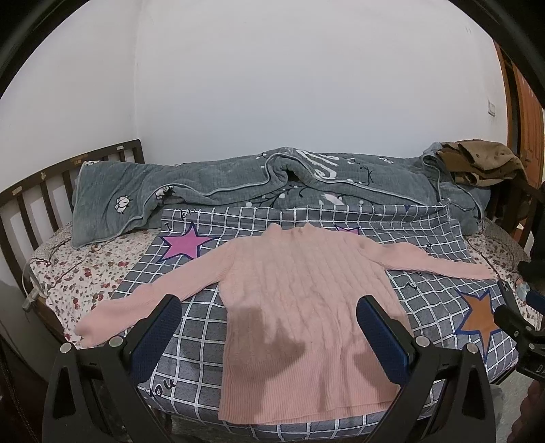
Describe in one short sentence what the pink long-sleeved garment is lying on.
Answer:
The pink garment is lying on a checked blanket.
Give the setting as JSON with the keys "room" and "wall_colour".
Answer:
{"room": "bedroom", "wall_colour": "white"}
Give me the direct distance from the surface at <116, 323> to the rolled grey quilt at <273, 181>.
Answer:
59.5 cm
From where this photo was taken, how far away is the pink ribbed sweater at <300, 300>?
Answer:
36.4 cm
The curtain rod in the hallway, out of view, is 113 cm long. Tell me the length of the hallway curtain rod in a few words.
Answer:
113 cm long
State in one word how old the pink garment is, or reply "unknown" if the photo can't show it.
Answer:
Unknown
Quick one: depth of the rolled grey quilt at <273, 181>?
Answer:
67.1 cm
